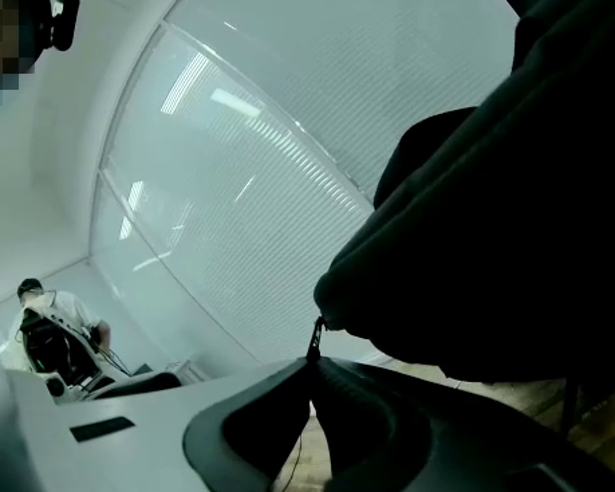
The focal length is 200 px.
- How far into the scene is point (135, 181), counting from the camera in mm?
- 1117 mm
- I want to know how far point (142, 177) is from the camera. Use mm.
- 1088 mm
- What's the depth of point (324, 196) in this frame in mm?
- 841 mm
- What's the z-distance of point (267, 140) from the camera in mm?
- 828 mm
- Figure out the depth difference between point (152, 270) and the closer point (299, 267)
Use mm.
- 352 mm
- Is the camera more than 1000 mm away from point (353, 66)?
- no
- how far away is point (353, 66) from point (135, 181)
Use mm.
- 1444 mm
